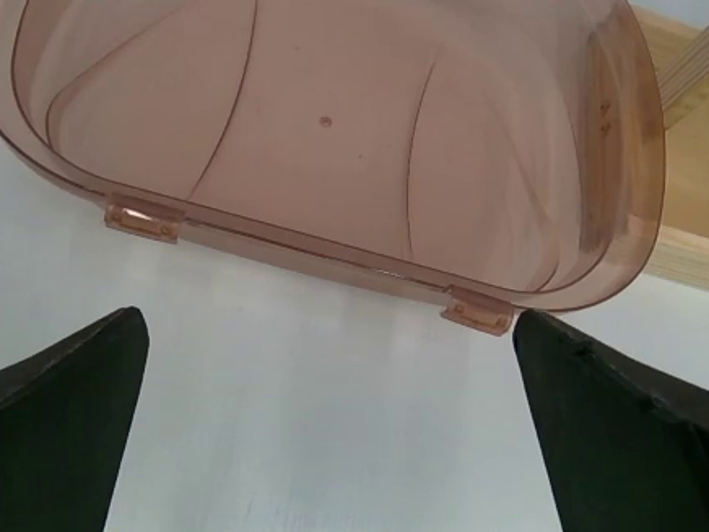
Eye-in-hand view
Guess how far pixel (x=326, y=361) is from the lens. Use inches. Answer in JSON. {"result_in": 16.7}
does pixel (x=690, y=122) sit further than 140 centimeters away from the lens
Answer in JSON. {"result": false}
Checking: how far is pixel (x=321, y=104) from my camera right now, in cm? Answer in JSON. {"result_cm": 49.3}
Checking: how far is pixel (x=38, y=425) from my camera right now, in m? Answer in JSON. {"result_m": 0.095}
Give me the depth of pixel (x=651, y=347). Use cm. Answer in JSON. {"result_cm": 49.7}
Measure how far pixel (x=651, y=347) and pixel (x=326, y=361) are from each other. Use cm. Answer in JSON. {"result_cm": 26.1}
